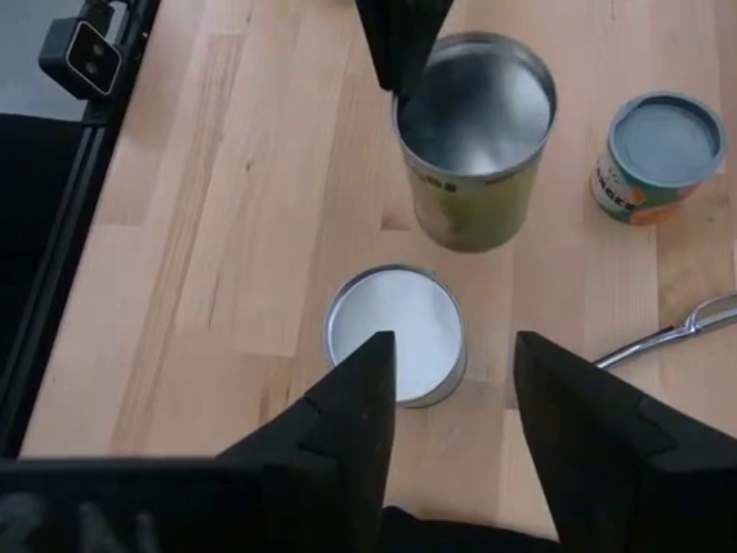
<question>what depth is the metal peeler at column 688, row 326 at
[A] 14.9 cm
[B] 28.9 cm</question>
<answer>B</answer>
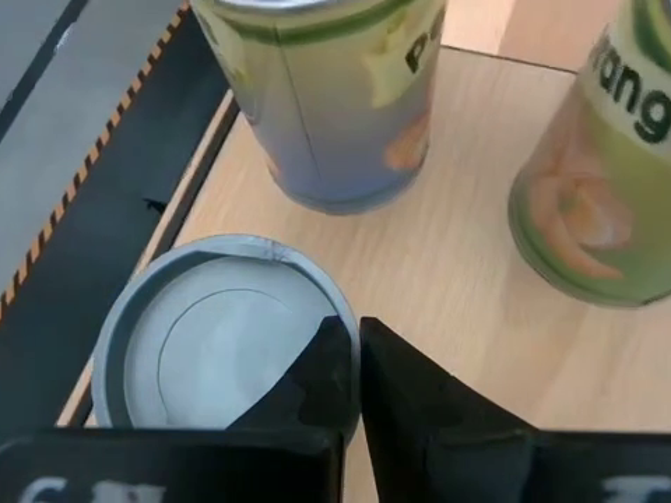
<question>what depth is the can at column 222, row 331 at
[A] 21.9 cm
[B] 11.7 cm
[C] 6.2 cm
[D] 41.1 cm</question>
<answer>B</answer>
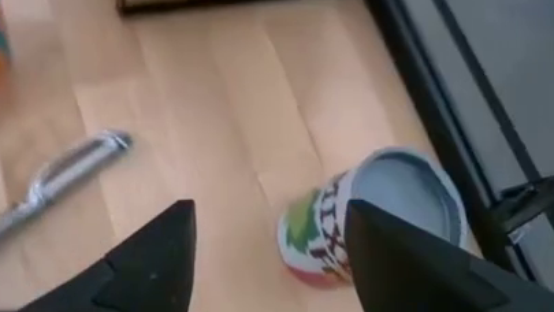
<question>what depth is the spot at pixel column 272, row 256 at
[A] 6.5 cm
[B] 27.0 cm
[C] 13.2 cm</question>
<answer>B</answer>
